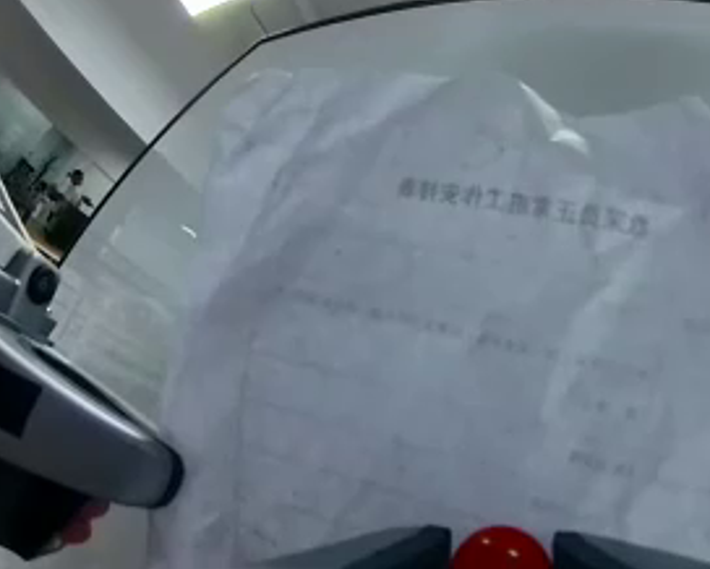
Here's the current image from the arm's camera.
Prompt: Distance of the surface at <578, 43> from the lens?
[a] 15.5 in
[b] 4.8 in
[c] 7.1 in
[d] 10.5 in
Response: d

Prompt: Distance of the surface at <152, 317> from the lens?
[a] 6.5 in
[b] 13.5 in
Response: b

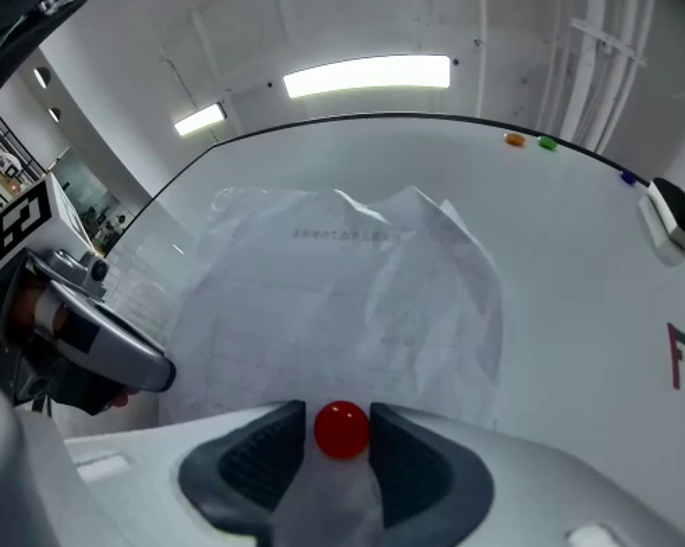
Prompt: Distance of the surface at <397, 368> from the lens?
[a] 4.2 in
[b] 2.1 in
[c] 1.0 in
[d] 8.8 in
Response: a

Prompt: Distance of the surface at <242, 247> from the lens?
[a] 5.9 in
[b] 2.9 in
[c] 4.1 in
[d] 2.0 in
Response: a

